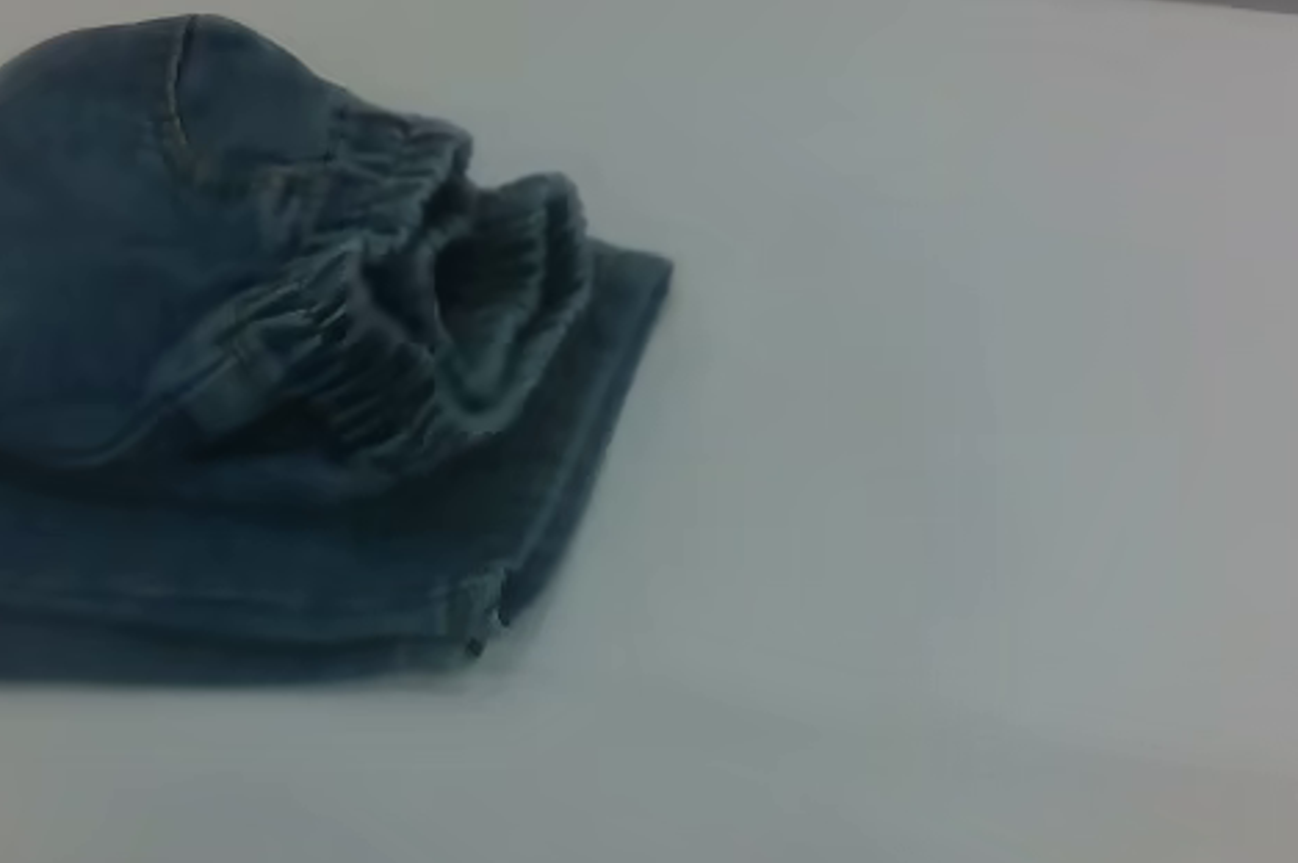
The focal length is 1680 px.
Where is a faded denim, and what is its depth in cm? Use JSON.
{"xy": [181, 383], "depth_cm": 49.9}
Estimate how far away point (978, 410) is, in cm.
58.0
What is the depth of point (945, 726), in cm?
50.9
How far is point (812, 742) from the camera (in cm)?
50.6
